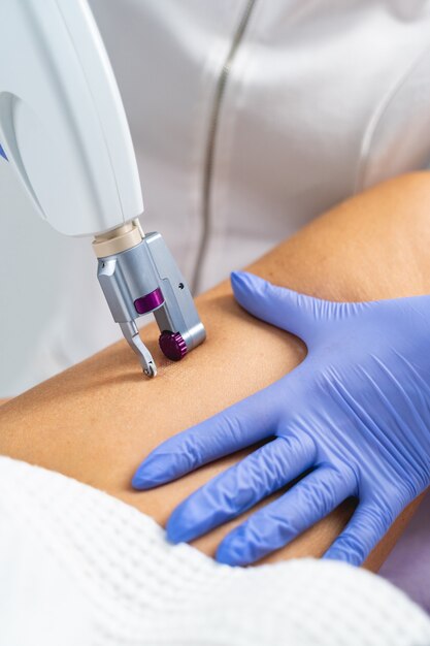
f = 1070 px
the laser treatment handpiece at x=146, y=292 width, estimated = 0.037m
